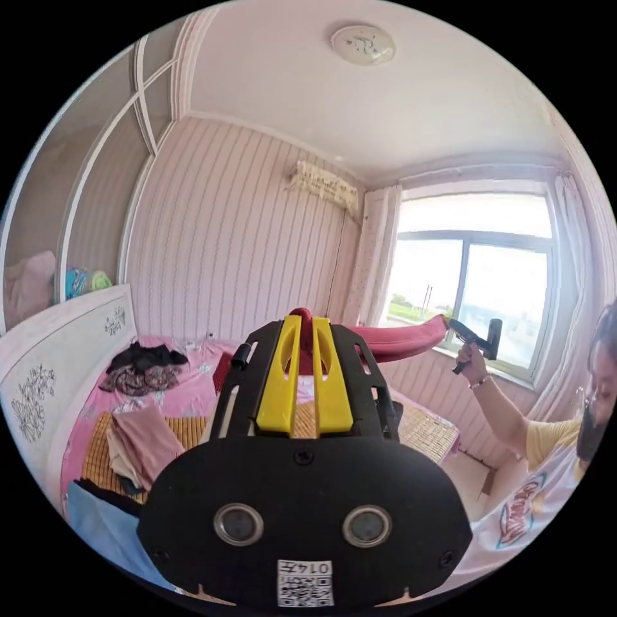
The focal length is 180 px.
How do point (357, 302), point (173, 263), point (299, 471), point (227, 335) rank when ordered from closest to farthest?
1. point (299, 471)
2. point (173, 263)
3. point (227, 335)
4. point (357, 302)

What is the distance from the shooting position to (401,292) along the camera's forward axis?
2450 millimetres

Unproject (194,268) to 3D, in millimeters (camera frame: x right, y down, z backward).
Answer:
(-1221, -494, -1651)

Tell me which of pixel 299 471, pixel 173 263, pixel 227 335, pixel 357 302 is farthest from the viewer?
pixel 357 302

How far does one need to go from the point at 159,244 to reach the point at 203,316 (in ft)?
3.015

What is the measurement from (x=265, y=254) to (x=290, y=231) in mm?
470

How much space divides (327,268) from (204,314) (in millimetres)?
1797

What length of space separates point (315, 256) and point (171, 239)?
1.837 meters

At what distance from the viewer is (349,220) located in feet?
8.890

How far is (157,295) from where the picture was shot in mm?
1465

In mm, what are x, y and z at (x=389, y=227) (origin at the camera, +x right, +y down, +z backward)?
(1232, -1385, -2495)

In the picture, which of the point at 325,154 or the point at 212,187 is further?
the point at 325,154

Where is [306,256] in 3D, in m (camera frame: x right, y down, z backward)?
(-0.047, -0.814, -2.430)

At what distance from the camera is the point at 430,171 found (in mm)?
1822

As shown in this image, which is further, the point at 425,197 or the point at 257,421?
the point at 425,197

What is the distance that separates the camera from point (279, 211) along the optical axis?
2.072m

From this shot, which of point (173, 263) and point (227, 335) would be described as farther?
point (227, 335)

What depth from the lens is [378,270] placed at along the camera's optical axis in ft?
8.546

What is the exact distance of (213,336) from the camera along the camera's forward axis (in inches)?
74.22

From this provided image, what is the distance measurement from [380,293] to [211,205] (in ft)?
7.947

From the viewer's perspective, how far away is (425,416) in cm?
115.1

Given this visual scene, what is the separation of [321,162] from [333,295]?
2.145 meters

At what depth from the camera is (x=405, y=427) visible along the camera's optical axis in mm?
1007
